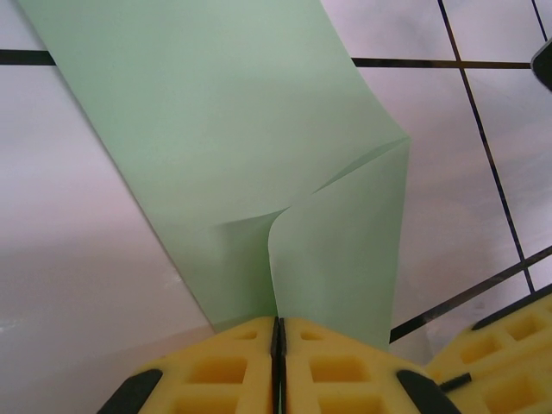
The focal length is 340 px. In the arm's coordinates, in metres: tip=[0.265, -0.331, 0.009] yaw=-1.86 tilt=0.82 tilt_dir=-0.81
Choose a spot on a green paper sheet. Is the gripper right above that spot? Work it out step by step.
Green paper sheet: at (228, 108)
Where the gripper would land: (273, 331)
Gap right in the picture: about -0.015 m
Gap up in the picture: about 0.065 m
Picture right, in the arm's axes = (cos(yaw), sin(yaw)) = (cos(-1.86), sin(-1.86)) = (-0.285, -0.958)
Picture up, in the arm's axes = (-sin(yaw), cos(yaw)) = (0.958, -0.285)
Move = gap right * picture right + gap up * picture up = -0.015 * (-0.285, -0.958) + 0.065 * (0.958, -0.285) = (0.067, -0.004) m
Target = tip + move = (0.265, -0.331) + (0.067, -0.004) = (0.332, -0.335) m
Distance to move = sqrt(0.067^2 + (-0.004)^2) = 0.067 m
Lined up (within 0.02 m)? 0.067 >= 0.02, so no
